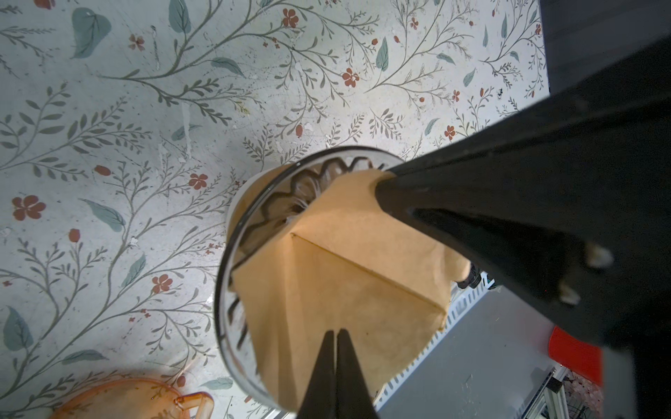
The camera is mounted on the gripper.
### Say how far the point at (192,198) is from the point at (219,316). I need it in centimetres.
15.9 cm

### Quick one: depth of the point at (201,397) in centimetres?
19.0 cm

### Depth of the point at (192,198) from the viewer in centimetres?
20.5 cm

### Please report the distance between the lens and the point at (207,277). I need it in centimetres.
21.8 cm

